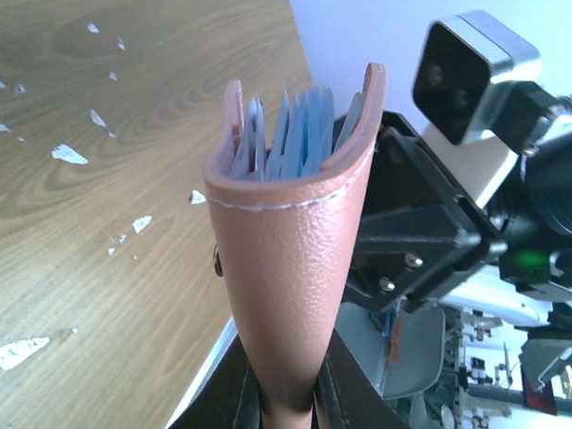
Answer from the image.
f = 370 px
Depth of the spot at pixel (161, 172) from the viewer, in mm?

I'd say 297 mm.

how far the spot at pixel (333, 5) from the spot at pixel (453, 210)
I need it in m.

The distance is about 0.489 m.

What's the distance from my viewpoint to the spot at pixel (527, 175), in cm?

20.2 cm or so.

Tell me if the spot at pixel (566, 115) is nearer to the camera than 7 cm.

No.

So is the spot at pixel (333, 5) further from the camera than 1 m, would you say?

No.

